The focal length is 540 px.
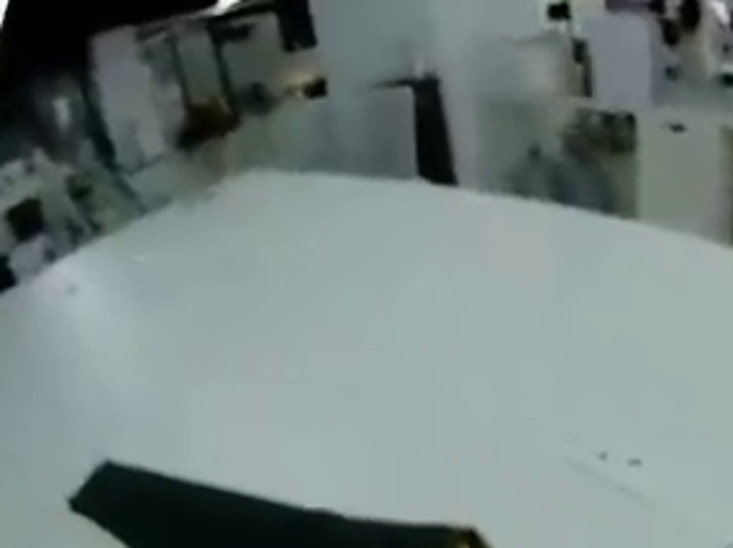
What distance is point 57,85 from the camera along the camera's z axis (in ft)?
15.129

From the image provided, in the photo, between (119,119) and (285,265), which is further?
(119,119)

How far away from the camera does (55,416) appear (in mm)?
749

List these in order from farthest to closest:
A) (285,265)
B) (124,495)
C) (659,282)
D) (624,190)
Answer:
1. (624,190)
2. (285,265)
3. (659,282)
4. (124,495)

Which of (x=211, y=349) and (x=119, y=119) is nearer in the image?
(x=211, y=349)

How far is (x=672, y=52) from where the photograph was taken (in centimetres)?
365.4

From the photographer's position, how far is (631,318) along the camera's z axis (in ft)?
2.236

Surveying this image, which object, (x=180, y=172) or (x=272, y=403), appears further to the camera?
(x=180, y=172)

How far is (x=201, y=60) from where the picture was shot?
5.409 metres

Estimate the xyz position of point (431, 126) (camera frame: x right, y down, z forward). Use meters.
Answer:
(0.339, -0.796, 2.830)

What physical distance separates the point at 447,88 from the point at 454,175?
49.1cm

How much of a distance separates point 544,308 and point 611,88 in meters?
1.876

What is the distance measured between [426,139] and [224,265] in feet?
6.343

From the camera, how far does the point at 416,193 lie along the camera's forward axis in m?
1.355

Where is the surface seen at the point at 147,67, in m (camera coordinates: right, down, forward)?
(-2.252, -2.255, 5.126)

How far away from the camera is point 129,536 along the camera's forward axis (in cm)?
49.1

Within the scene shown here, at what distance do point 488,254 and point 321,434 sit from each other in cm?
48.6

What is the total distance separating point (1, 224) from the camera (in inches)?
177.10

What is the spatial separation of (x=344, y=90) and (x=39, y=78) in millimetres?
3410

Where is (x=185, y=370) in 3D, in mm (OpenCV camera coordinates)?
(-275, 139, 787)

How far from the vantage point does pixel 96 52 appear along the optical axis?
4.756 metres

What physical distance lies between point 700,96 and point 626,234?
1911 millimetres

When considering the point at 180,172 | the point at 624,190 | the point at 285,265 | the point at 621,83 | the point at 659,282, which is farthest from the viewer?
the point at 180,172
